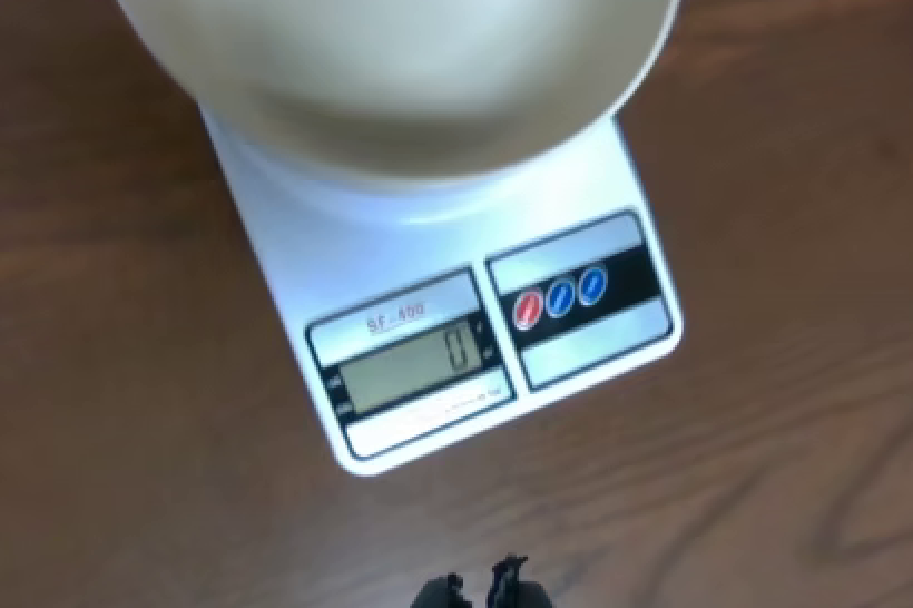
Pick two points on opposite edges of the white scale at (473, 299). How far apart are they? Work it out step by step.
Actual size ≈ 14.9 cm
Opposite edges: (275, 299), (628, 163)
Size in the image = √((628 − 275)² + (299 − 163)²) = 378 px
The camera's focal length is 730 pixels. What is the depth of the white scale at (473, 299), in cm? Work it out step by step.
Distance = focal length × actual size ÷ size in the image = 730 × 14.9 ÷ 378 = 28.8 cm
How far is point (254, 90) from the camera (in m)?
0.24
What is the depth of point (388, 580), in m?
0.28
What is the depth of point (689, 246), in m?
0.32
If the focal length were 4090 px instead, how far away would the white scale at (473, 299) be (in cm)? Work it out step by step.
Distance = focal length × actual size ÷ size in the image = 4090 × 14.9 ÷ 378 = 161.2 cm
